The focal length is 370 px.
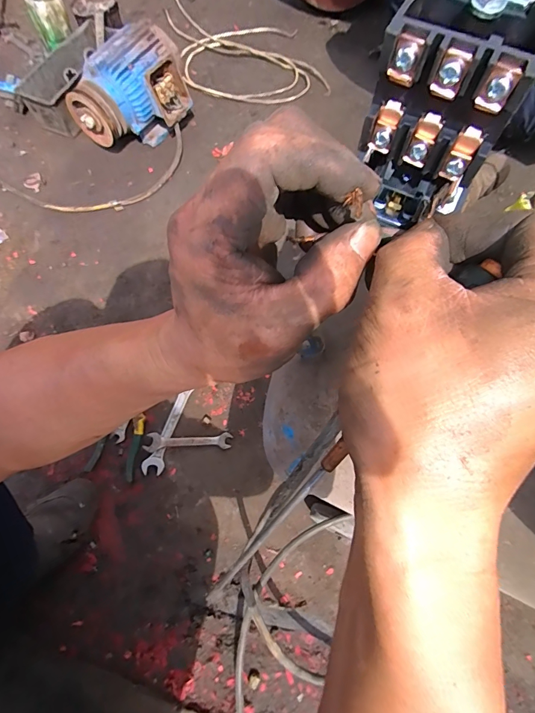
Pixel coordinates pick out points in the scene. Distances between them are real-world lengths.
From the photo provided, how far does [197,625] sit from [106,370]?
521mm

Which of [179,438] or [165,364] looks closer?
[165,364]

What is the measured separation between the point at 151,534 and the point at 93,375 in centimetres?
48.5

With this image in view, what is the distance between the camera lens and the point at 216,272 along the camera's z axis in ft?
0.47

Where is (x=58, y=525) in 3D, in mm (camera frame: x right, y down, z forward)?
(-321, 261, 570)

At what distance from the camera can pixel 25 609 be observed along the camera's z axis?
54.0 cm

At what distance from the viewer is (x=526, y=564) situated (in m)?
0.30

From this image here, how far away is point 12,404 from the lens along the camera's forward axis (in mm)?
246

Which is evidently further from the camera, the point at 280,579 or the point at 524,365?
the point at 280,579

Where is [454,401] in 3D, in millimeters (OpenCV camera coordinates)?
(51, 12, 98)

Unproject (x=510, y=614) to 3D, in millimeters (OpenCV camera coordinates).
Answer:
(388, 412, 573)

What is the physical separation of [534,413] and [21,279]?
939 millimetres

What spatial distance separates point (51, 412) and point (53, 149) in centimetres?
99.2

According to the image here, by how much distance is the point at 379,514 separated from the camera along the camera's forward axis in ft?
0.36

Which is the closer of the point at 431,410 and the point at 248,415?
the point at 431,410

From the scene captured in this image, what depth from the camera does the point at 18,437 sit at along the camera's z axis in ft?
0.83

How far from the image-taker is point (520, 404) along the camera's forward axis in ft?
0.32

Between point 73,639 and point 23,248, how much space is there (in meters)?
0.77

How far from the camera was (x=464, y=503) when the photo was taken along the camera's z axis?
101mm

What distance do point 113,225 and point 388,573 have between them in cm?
92.7

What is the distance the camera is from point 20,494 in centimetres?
63.5

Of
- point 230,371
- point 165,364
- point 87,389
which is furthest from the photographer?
point 87,389

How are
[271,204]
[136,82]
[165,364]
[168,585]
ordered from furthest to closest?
[136,82] → [168,585] → [165,364] → [271,204]
